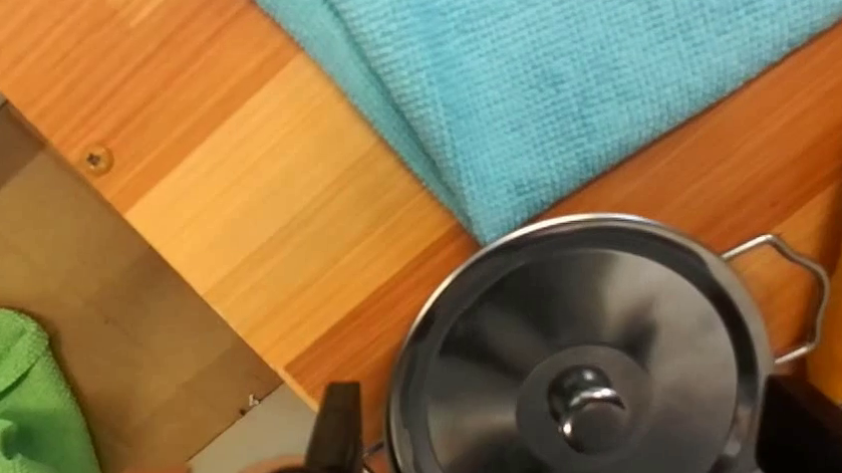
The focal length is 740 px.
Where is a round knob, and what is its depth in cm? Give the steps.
Location: (588, 410)
Endpoints: (571, 368), (606, 451)
Span in pixels = sqrt((606 - 571)**2 + (451 - 368)**2) = 90 px
Physical span ~ 2.7 cm
Distance from the camera = focal length * physical span / span in pixels = 740 * 2.7 / 90 = 22.2 cm
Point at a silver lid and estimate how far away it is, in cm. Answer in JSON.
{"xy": [584, 362], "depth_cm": 20.9}
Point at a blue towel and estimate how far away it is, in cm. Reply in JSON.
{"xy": [517, 68], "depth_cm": 18.7}
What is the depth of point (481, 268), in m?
0.20
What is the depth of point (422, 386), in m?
0.21
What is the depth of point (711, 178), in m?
0.21
